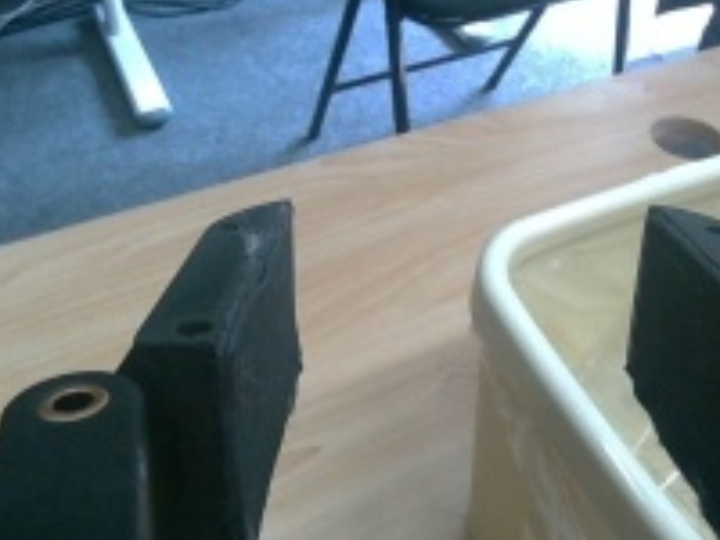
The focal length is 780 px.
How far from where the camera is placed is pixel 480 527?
0.303m

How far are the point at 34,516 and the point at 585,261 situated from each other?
0.222 meters

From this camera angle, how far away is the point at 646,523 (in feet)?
0.554

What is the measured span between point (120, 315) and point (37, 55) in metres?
1.576

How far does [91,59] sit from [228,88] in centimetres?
33.8

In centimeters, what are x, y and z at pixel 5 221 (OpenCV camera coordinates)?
(-61.5, -8.6, 138.4)

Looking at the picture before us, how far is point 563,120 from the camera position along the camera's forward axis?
1.733 feet

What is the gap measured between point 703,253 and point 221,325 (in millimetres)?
55

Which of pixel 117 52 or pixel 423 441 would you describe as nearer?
pixel 423 441

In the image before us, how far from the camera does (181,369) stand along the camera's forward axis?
0.243ft

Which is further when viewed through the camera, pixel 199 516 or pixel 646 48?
pixel 646 48

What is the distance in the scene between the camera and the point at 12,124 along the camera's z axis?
1591 millimetres

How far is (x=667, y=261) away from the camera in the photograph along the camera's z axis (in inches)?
3.73

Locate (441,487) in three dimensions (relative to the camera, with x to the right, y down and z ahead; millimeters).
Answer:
(35, 93, 335)

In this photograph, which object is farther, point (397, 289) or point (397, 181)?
point (397, 181)

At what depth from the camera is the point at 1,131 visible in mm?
1572

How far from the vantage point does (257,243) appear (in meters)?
0.093
